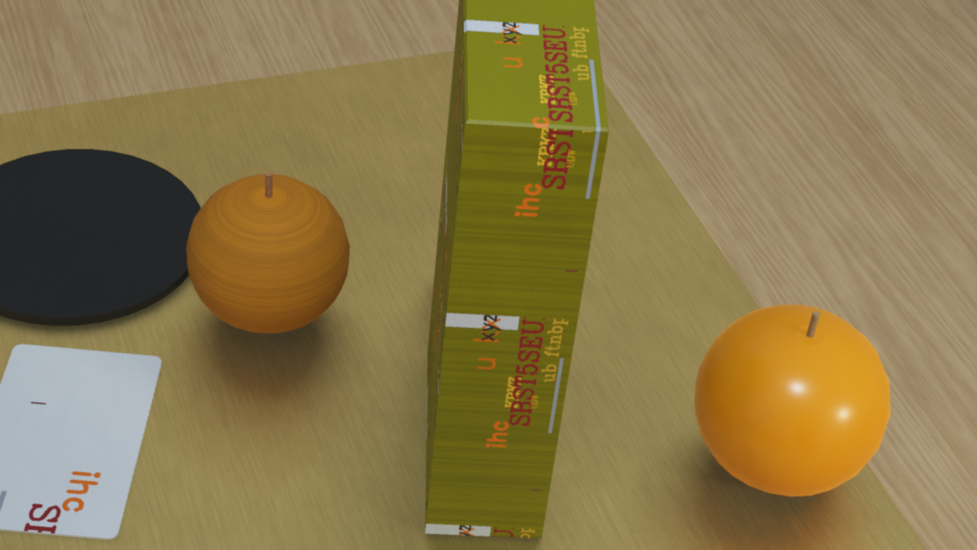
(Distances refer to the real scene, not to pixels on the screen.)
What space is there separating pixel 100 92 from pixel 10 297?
116.4 cm

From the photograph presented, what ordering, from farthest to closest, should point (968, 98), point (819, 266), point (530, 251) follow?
point (968, 98) → point (819, 266) → point (530, 251)

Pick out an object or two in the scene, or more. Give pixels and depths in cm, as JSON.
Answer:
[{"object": "box", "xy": [511, 259], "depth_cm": 51.2}]

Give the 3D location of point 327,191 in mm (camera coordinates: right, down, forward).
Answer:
(-66, -34, 725)

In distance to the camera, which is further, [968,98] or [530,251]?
[968,98]

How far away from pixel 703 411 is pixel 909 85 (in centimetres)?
139.3

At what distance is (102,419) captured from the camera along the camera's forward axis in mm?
619

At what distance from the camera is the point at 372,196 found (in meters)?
0.725

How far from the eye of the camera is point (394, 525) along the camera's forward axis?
1.954ft

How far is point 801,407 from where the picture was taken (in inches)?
22.84

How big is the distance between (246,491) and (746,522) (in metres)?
0.172

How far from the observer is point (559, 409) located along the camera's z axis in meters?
0.554

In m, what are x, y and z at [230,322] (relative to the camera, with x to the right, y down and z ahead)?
(-0.094, 0.017, 0.641)

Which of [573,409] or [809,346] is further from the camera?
[573,409]

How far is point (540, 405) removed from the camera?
553mm

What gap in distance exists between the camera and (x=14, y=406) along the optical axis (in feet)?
2.034

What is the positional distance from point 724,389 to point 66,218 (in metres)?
0.271

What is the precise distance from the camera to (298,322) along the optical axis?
25.23 inches
